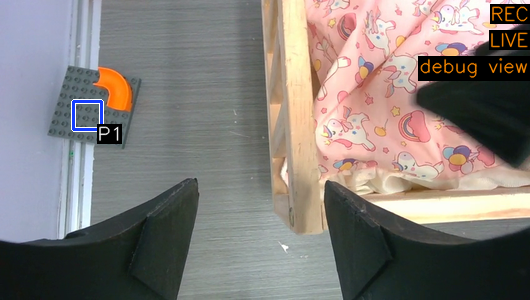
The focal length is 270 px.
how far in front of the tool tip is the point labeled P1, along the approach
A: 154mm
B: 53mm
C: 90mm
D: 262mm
D
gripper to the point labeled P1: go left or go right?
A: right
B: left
B
